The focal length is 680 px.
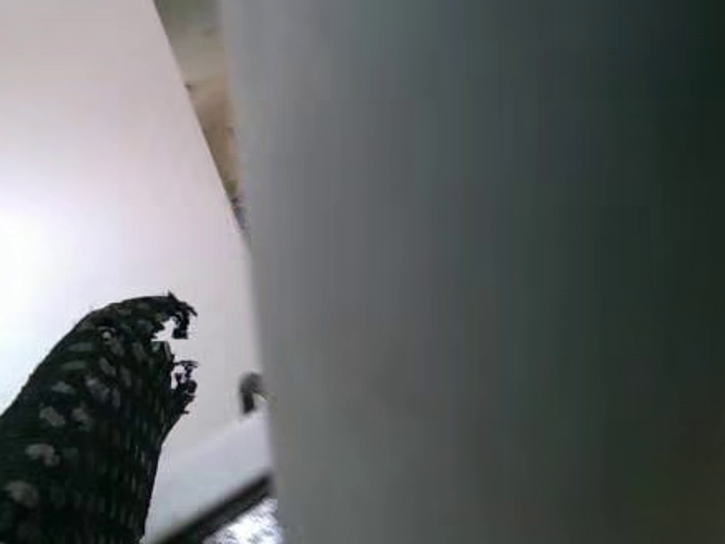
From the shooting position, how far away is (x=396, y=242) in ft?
0.176

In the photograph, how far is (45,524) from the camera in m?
0.053

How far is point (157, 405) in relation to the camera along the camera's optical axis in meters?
0.081

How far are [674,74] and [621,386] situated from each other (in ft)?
0.077

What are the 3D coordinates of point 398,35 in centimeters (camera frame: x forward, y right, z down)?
(4.5, 0.2, -1.6)

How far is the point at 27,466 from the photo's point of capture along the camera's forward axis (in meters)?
0.057

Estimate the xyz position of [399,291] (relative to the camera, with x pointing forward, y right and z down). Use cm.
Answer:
(5.6, 0.3, 0.2)

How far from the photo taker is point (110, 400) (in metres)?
0.072

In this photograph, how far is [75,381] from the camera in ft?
0.247

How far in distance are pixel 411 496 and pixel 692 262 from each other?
34 mm

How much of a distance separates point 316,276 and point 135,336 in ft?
0.120

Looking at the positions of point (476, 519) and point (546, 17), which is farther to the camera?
point (476, 519)

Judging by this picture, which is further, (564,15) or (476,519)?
(476,519)

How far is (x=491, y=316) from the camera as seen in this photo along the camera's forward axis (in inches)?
2.07

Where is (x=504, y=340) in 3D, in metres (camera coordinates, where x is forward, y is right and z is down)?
(0.053, 0.011, 0.005)

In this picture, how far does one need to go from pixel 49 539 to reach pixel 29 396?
25mm

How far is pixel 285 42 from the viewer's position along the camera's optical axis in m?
0.049

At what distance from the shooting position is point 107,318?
0.089 metres

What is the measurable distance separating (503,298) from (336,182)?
0.051 ft
